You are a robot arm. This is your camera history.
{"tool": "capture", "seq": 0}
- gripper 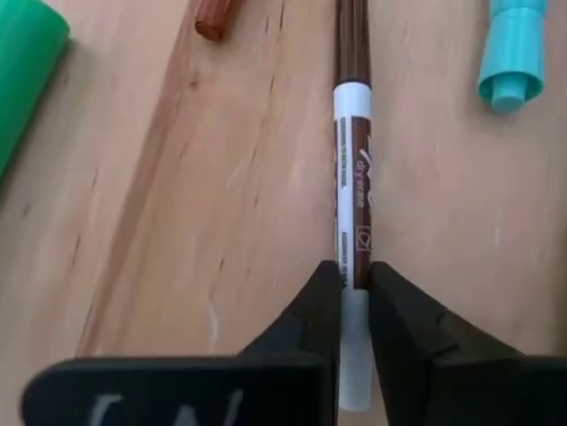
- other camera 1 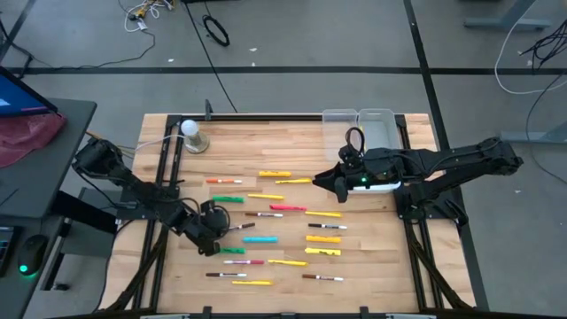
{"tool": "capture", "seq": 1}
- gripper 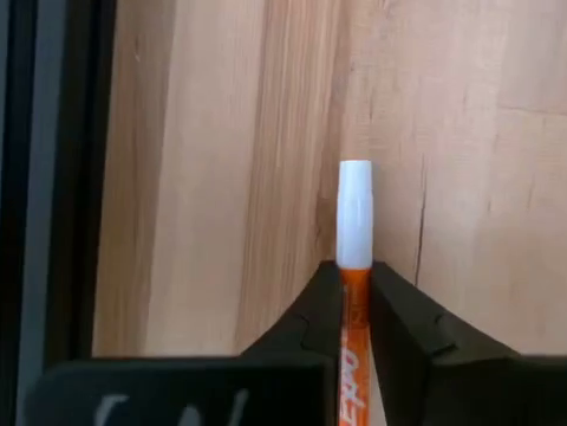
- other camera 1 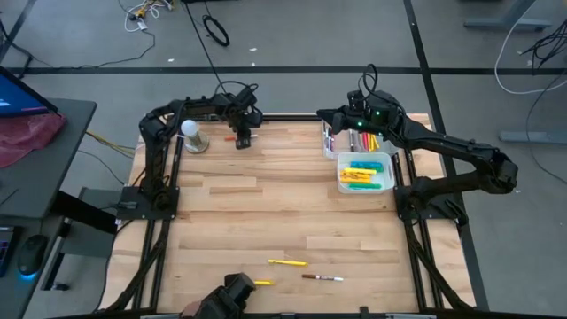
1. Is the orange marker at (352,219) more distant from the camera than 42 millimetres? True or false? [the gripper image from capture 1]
True.
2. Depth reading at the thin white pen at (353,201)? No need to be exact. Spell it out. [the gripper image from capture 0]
Ninety-five millimetres.
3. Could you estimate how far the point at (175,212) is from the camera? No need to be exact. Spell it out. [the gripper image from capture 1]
Ninety-seven millimetres.
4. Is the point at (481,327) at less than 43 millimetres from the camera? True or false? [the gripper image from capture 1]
False.
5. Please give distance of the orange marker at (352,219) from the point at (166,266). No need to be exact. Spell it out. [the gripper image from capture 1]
Forty-seven millimetres.
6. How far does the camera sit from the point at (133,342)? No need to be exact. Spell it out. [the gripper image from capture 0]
Ninety-nine millimetres.
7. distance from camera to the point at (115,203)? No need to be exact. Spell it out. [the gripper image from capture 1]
Ninety-four millimetres.
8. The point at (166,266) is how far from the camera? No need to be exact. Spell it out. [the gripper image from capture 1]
Ninety-eight millimetres.
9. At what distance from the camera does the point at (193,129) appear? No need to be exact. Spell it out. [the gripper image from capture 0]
One hundred six millimetres.
